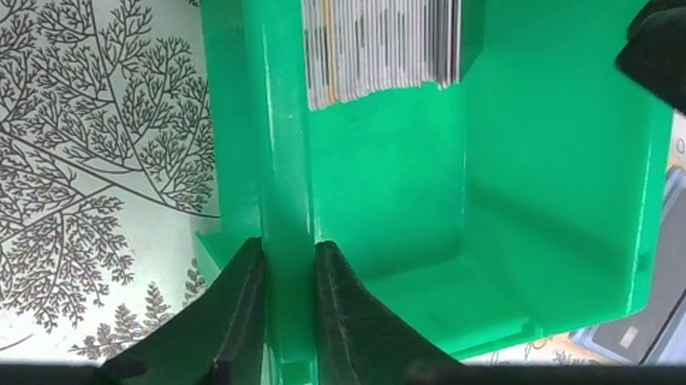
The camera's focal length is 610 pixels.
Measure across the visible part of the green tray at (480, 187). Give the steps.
Actual span ≈ 13.2 cm
Edge pixels: (215, 130), (669, 130)
Span in pixels = 669 − 215 = 454 px
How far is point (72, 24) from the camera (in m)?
0.170
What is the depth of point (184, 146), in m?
0.194
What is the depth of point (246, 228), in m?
0.200
